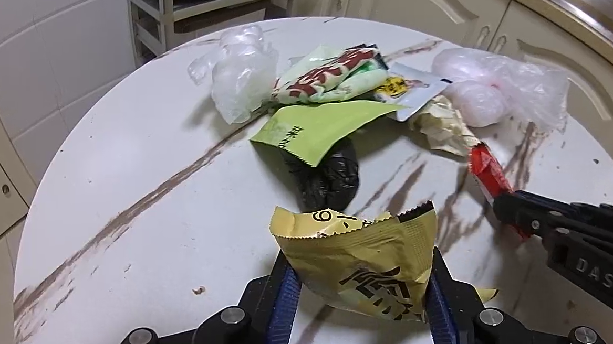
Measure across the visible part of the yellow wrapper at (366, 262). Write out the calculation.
True size ≈ 4.4 cm
Endpoints: (292, 265), (431, 260)
Apparent size = √((431 − 292)² + (265 − 260)²) = 139 px
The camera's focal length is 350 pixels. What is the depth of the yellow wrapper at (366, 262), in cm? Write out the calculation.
Distance from the camera = focal length × true size / apparent size = 350 × 4.4 / 139 = 11.1 cm
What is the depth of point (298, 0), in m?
1.104
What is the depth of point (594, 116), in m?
0.724
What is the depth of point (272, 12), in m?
1.014
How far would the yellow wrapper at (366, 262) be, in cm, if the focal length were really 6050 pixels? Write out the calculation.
Distance from the camera = focal length × true size / apparent size = 6050 × 4.4 / 139 = 191.5 cm
